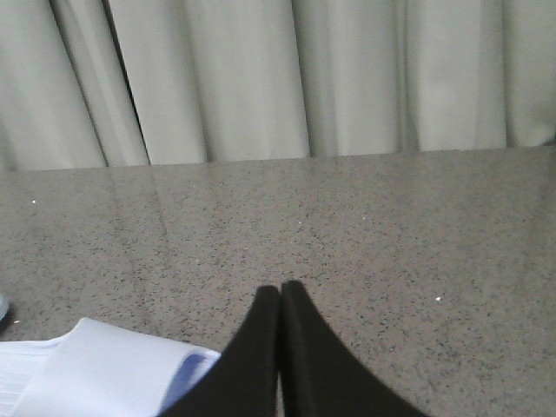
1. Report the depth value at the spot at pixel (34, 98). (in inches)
26.4 inches.
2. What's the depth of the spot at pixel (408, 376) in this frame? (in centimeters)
29.2 centimeters.
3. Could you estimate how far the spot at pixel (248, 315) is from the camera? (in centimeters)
9.5 centimeters.
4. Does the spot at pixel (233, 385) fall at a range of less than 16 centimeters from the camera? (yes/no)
Yes.
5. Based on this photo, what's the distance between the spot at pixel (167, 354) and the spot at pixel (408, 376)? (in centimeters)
16.2 centimeters.
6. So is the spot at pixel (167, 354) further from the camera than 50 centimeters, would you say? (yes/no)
No.
